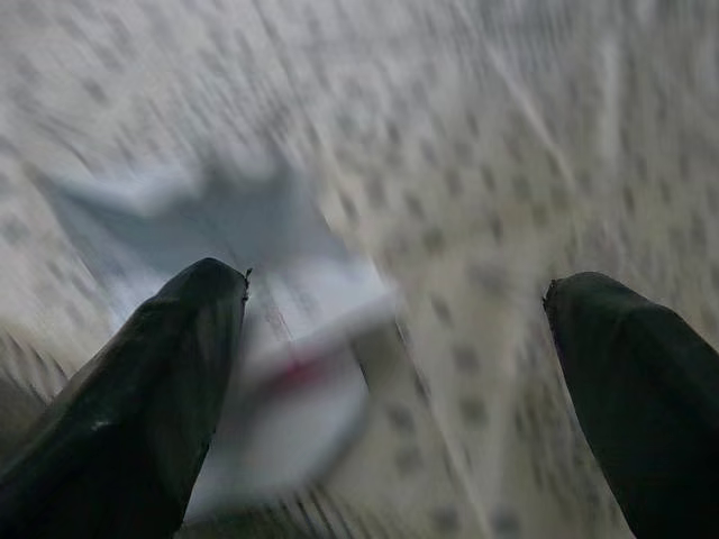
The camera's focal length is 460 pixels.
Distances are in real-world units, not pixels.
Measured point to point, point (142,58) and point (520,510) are 7.4 inches apart.
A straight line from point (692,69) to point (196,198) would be 10.1 inches long.
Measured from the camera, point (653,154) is 7.9 inches away.
